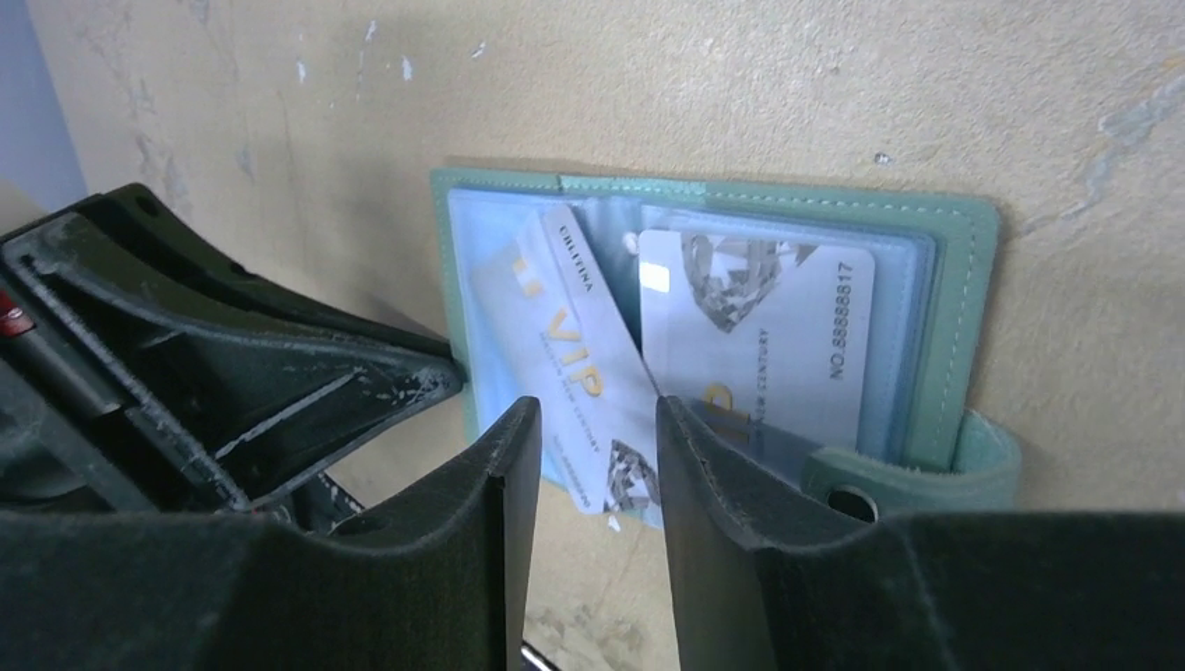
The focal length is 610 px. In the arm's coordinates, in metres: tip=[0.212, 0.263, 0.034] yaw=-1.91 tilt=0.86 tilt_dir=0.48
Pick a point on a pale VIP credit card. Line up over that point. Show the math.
Pale VIP credit card: at (755, 304)
Spot straight below the gripper: (637, 386)
Error right in the picture ≈ 0.031 m
Error up in the picture ≈ 0.028 m
Picture right, in the arm's axes = (cos(yaw), sin(yaw)) = (cos(-1.91), sin(-1.91)) = (-0.333, -0.943)
Picture up, in the arm's axes = (-sin(yaw), cos(yaw)) = (0.943, -0.333)
Move = error right × picture right + error up × picture up = 0.031 × (-0.333, -0.943) + 0.028 × (0.943, -0.333) = (0.016, -0.039) m
New position = tip + move = (0.212, 0.263) + (0.016, -0.039) = (0.228, 0.224) m
Length of the move = √(0.016² + (-0.039)²) = 0.042 m
Already lined up (within 0.02 m)? 0.042 ≥ 0.02, so no
